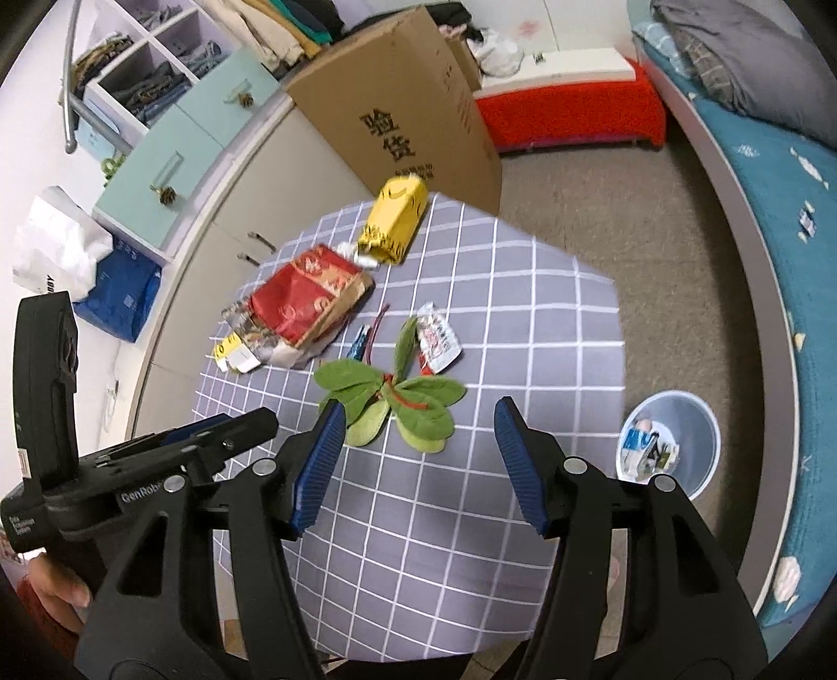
| object width the yellow box located at (396, 213) | 5.3 centimetres |
| the yellow box located at (396, 213) distance from viewpoint | 31.2 centimetres |
